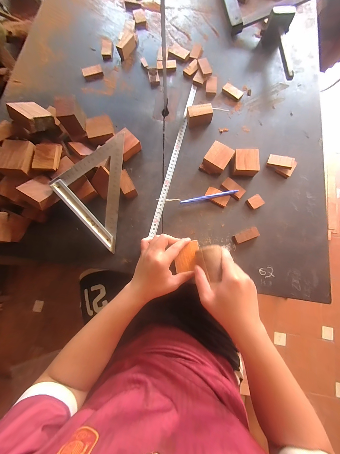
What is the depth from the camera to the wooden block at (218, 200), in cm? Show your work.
Edges: (206, 190), (227, 202)
True size parallel to the image plane ≈ 5.8 cm
Size in pixels = √((227 − 206)² + (202 − 190)²) = 24 px
Focal length ≈ 170 px
Distance = focal length × true size ÷ size in pixels = 170 × 5.8 ÷ 24 = 41.1 cm
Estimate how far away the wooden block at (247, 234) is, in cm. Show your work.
Edges: (232, 241), (258, 231)
True size parallel to the image plane ≈ 6.2 cm
Size in pixels = √((258 − 232)² + (241 − 231)²) = 28 px
Distance = focal length × true size ÷ size in pixels = 170 × 6.2 ÷ 28 = 37.6 cm
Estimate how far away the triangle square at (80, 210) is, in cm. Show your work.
Edges: (113, 136), (113, 253)
True size parallel to the image plane ≈ 24.8 cm
Size in pixels = 253 − 136 = 117 px
Distance = focal length × true size ÷ size in pixels = 170 × 24.8 ÷ 117 = 36.0 cm
